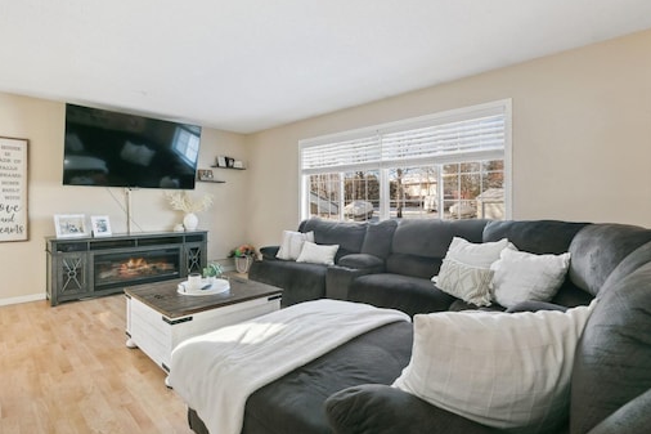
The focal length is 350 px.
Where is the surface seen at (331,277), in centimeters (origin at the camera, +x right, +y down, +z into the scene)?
(4, 58, 344)

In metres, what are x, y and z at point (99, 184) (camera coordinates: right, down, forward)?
(-2.89, -0.41, 4.17)

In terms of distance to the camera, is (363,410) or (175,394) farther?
(175,394)

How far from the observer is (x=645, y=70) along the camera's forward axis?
8.90 feet

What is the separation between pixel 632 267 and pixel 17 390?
316 centimetres

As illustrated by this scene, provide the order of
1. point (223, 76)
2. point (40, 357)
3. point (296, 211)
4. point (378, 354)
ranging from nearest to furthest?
point (378, 354) → point (40, 357) → point (223, 76) → point (296, 211)

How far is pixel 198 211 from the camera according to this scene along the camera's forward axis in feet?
17.6

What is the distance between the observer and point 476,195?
3672 mm

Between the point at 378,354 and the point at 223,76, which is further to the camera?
the point at 223,76

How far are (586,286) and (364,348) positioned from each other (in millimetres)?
1295

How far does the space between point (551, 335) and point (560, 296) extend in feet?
5.12

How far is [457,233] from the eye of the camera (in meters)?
3.28

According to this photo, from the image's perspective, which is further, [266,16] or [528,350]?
[266,16]

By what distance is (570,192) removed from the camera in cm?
310

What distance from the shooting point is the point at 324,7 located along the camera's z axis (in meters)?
2.16

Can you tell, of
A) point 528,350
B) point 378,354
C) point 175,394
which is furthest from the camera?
point 175,394

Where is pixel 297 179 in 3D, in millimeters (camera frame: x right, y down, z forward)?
(-444, -578, 5234)

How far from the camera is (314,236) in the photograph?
4.37 m

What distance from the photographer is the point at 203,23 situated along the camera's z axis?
2292mm

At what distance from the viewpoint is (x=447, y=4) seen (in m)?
2.20

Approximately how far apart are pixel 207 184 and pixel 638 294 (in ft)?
18.0

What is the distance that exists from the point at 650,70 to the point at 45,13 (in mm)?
4249

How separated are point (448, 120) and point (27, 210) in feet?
16.0
